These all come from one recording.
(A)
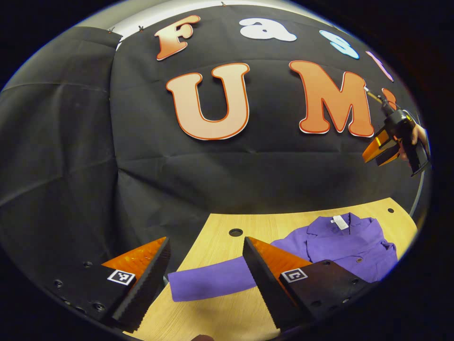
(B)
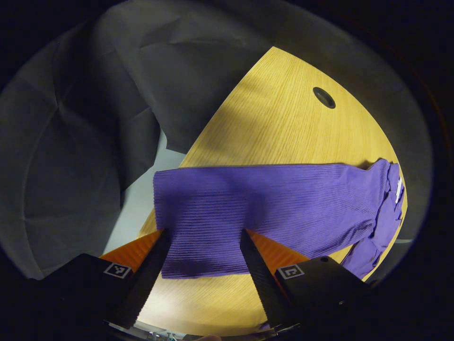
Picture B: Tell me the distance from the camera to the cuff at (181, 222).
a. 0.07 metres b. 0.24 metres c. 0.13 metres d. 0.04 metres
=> c
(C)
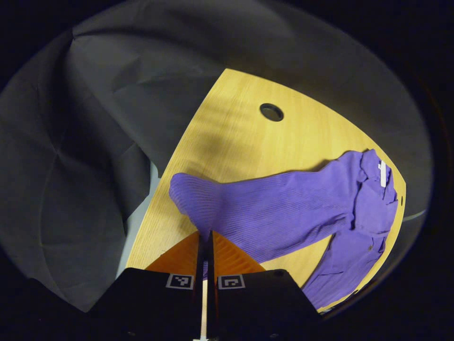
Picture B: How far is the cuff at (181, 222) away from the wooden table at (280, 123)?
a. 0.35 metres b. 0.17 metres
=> b
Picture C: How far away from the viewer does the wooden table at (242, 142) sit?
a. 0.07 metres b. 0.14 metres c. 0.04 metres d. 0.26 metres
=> d
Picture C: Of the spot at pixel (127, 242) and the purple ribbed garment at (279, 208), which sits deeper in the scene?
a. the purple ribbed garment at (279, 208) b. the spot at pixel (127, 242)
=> b
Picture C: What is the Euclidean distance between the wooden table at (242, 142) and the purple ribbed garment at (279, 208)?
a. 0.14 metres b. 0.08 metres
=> a
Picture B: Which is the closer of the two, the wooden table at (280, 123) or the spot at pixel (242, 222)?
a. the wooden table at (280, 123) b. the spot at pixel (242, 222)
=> b
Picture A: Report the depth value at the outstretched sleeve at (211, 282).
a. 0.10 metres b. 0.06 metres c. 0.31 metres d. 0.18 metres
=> c
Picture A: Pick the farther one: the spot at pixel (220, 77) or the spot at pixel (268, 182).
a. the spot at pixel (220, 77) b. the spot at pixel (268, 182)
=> b
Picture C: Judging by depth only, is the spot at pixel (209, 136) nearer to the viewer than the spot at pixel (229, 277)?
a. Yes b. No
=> b
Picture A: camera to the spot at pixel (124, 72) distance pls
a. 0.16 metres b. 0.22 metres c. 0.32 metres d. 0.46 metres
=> d
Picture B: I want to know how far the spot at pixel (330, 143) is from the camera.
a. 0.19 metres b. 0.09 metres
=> a
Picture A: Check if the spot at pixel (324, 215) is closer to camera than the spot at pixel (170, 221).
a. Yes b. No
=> a
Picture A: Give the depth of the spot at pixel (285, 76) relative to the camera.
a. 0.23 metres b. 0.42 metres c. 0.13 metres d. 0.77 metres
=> b
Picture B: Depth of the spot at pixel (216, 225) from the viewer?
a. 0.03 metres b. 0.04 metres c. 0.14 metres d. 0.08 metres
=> c
